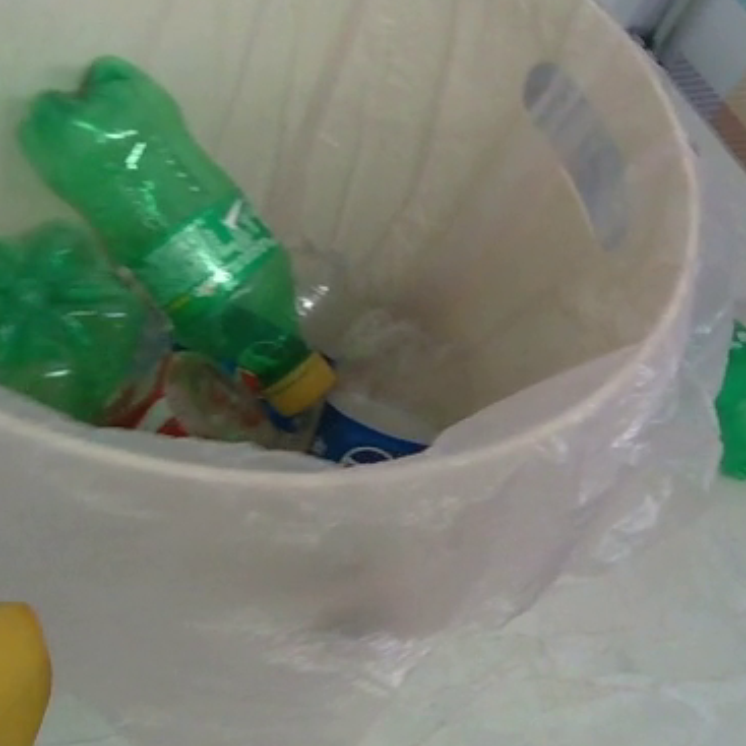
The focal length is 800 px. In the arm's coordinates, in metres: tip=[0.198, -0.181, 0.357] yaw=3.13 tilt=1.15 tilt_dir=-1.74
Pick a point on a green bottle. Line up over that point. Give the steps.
Green bottle: at (175, 230)
Going straight down, the gripper lands: below the picture
Gap right in the picture ≈ -0.056 m
Gap up in the picture ≈ 0.200 m
Picture right, in the arm's axes = (cos(yaw), sin(yaw)) = (cos(3.13), sin(3.13)) = (-1.000, 0.012)
Picture up, in the arm's axes = (-sin(yaw), cos(yaw)) = (-0.012, -1.000)
Move = gap right × picture right + gap up × picture up = -0.056 × (-1.000, 0.012) + 0.200 × (-0.012, -1.000) = (0.054, -0.201) m
New position = tip + move = (0.198, -0.181) + (0.054, -0.201) = (0.252, -0.382) m
Distance to move = √(0.054² + (-0.201)²) = 0.208 m
Lined up before the move (within 0.02 m)? 0.208 ≥ 0.02, so no
